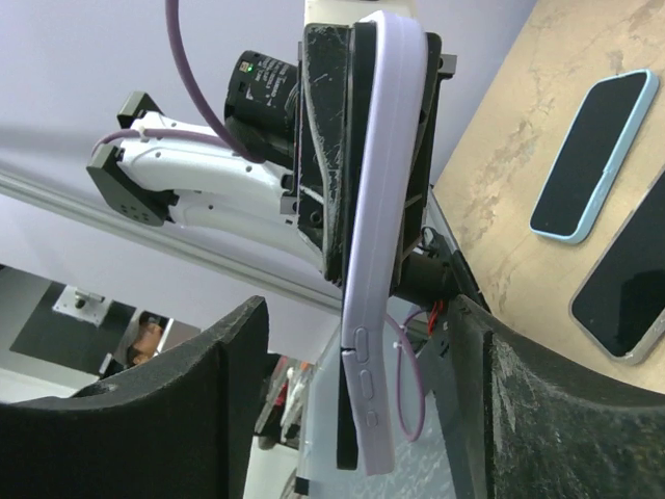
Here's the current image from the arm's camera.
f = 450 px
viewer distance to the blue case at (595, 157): 36.2 cm.
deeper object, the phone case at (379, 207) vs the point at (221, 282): The point at (221, 282).
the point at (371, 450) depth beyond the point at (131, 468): 7.9 cm.
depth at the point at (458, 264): 55.5 cm.
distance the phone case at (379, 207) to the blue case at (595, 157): 32.9 cm.
